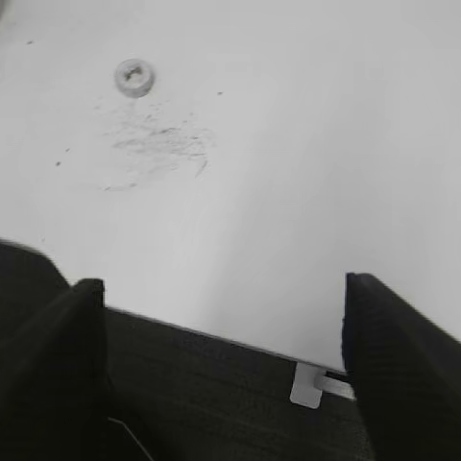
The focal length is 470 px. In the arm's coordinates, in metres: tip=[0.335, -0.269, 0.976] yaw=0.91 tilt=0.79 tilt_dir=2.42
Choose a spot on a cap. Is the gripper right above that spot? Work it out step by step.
Cap: at (133, 78)
Spot straight below the gripper: (196, 385)
Gap right in the picture ≈ -0.060 m
Gap up in the picture ≈ 0.218 m
Picture right, in the arm's axes = (cos(yaw), sin(yaw)) = (cos(0.91), sin(0.91)) = (0.614, 0.790)
Picture up, in the arm's axes = (-sin(yaw), cos(yaw)) = (-0.790, 0.614)
Move = gap right · picture right + gap up · picture up = -0.060 · (0.614, 0.790) + 0.218 · (-0.790, 0.614) = (-0.209, 0.086) m
New position = tip + move = (0.335, -0.269) + (-0.209, 0.086) = (0.126, -0.183) m
Length of the move = √((-0.209)² + 0.086²) = 0.226 m
Lined up (within 0.02 m)? 0.226 ≥ 0.02, so no
